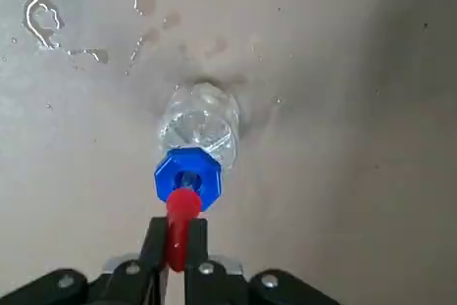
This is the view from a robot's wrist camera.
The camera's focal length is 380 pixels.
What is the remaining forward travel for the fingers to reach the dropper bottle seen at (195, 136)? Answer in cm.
8.5 cm
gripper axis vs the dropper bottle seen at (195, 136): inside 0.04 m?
yes
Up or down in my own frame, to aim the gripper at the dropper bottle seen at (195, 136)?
up
